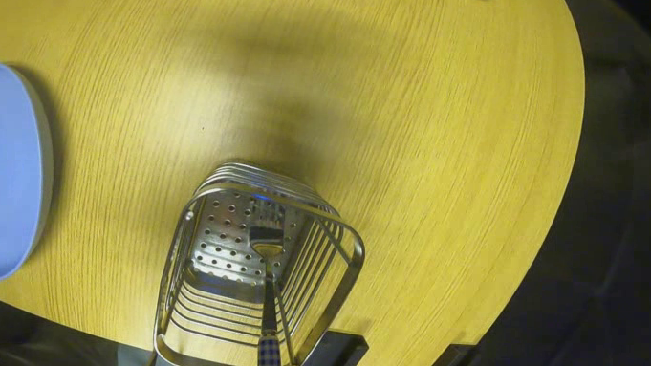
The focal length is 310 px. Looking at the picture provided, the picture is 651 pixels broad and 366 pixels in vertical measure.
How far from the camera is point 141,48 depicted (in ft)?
0.58

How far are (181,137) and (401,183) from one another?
0.538 ft

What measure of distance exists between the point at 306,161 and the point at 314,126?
29 millimetres

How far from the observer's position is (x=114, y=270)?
0.19m

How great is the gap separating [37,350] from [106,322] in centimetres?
24.3

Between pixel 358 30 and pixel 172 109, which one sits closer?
pixel 172 109

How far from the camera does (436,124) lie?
240 millimetres

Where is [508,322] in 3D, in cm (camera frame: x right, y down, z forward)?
(22.3, 16.4, 28.6)

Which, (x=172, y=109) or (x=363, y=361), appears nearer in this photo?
(x=172, y=109)

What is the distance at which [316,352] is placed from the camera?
0.23 metres

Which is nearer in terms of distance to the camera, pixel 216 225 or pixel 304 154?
pixel 216 225

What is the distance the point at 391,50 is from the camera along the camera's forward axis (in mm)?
221

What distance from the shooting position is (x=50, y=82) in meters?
0.16

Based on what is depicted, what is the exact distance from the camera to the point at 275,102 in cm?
20.8

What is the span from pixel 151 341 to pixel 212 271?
11.3 centimetres

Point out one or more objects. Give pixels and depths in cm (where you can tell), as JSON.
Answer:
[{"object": "blue plate", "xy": [13, 176], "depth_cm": 15.4}, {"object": "wooden counter", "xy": [324, 61], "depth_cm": 21.1}, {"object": "fork", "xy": [269, 359], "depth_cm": 11.7}, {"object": "wire cutlery holder", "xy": [260, 273]}]

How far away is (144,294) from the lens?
0.20 meters

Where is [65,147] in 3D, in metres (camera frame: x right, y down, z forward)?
(-0.183, -0.045, 0.172)
